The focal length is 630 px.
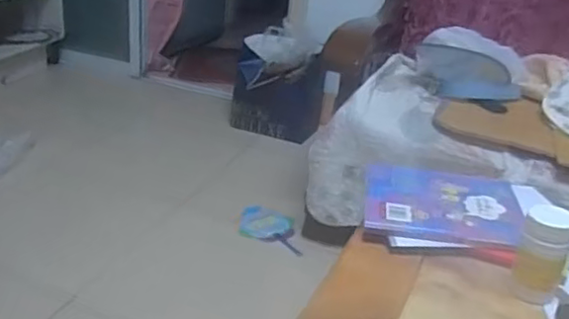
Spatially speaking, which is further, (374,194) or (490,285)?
(374,194)

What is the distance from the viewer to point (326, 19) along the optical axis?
215.1 cm

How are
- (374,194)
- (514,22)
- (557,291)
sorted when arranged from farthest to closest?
(514,22)
(374,194)
(557,291)

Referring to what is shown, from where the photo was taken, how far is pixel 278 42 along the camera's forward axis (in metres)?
2.195

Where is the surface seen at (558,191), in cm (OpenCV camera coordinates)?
(55.8, 6.6, 134.5)

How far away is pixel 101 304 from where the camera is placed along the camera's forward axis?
145.0 centimetres

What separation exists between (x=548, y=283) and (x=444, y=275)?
0.111m

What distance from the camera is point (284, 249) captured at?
1683mm

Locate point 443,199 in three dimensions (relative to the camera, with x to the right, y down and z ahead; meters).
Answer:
(0.217, 0.055, 0.889)

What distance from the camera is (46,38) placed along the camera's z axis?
2597mm

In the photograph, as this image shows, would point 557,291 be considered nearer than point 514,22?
Yes

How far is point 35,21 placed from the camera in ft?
8.243

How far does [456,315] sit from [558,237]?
0.141 meters

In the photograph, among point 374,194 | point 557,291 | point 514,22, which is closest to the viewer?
point 557,291

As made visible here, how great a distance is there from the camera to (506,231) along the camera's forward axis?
0.816 metres

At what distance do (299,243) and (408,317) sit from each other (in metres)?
1.017

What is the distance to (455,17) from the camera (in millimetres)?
1803

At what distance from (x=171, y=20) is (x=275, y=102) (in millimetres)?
852

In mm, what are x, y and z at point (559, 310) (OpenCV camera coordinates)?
(304, 169, 728)

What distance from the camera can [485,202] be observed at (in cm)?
88.1

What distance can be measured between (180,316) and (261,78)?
3.080 ft

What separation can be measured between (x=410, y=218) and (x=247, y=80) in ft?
4.704

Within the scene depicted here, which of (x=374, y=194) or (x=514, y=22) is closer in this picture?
(x=374, y=194)
